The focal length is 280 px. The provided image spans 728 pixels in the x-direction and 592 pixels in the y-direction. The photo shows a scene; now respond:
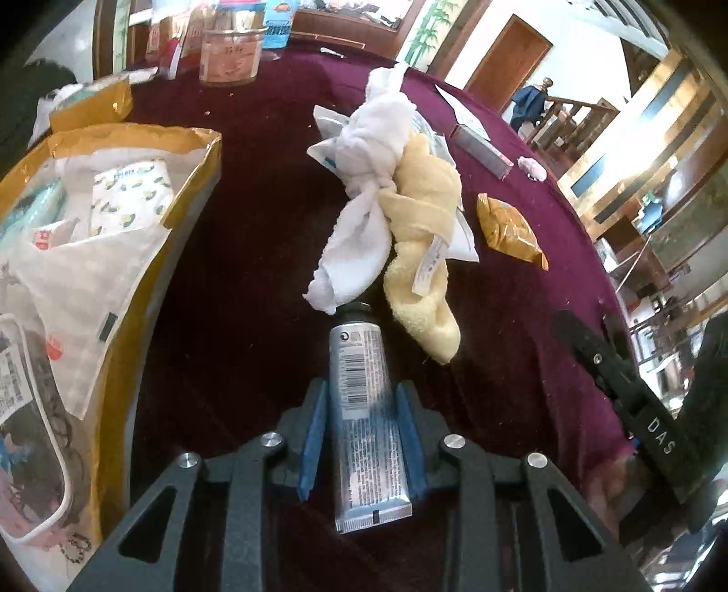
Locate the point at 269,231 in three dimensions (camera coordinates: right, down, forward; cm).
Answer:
(-5.3, -4.9, 15.5)

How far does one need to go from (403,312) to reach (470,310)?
0.062 metres

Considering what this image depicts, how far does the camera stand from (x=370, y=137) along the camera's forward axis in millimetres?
147

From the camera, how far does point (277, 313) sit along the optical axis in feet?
0.441

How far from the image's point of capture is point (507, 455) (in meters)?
0.139

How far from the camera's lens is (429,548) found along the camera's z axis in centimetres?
10.2

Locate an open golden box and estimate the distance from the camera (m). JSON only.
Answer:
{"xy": [137, 273], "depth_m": 0.073}

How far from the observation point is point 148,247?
0.253 feet

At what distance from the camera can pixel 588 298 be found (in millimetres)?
268

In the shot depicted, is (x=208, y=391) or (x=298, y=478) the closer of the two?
(x=298, y=478)

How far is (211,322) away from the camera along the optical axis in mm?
120

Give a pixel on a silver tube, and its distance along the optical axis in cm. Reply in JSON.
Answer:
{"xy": [366, 410], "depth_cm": 10.8}

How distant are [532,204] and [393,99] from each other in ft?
0.924

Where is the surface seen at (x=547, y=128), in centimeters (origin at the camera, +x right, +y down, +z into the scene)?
(222.5, -218.9, 219.4)

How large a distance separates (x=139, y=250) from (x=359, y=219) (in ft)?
0.388

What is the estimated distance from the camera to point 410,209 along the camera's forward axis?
0.147 meters

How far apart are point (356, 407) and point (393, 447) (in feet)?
0.072

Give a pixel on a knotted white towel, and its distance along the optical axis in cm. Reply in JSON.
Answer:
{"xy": [360, 182], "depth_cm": 16.3}

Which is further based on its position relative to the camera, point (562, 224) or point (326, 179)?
point (562, 224)
